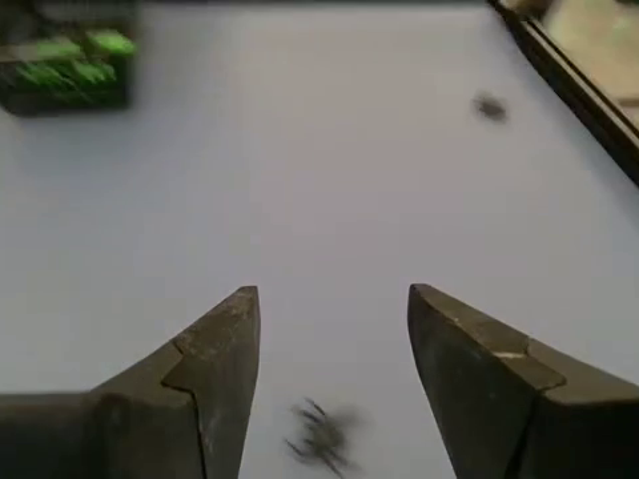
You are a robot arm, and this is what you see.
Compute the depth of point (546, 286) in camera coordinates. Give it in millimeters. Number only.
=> 253
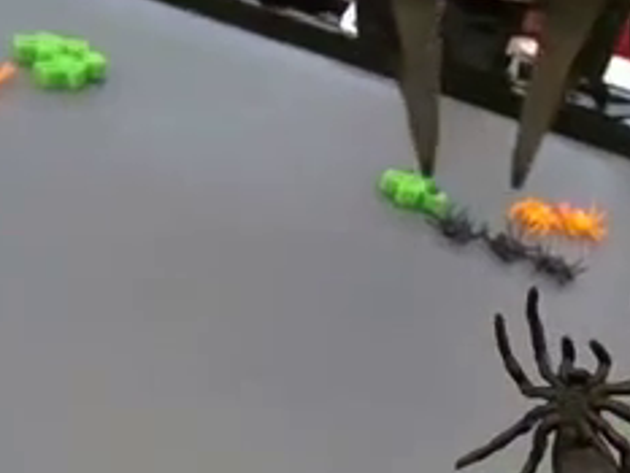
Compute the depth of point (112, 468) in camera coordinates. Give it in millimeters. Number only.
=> 299
